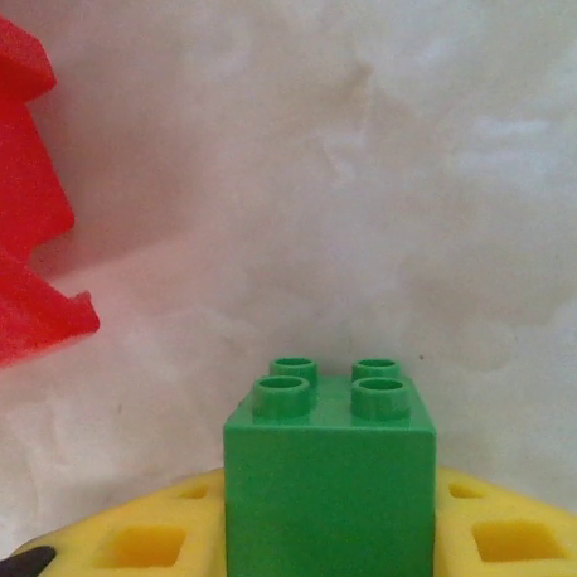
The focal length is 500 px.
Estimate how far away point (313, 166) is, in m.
0.102
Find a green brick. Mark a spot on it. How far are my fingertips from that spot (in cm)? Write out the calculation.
Where the fingertips would meet: at (319, 494), depth ≈ 9.3 cm
Green brick: at (331, 454), depth ≈ 7.1 cm
Ahead = object depth - fingertip depth = 7.1 - 9.3 = -2.2 cm
Right of the fingertips ≈ 0.2 cm
Down from the fingertips ≈ -1.4 cm
Distance = √(ahead² + right² + down²) = √((-2.2)² + 0.2² + (-1.4)²) = 2.6 cm
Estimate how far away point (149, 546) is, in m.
0.069
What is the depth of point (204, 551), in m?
0.063
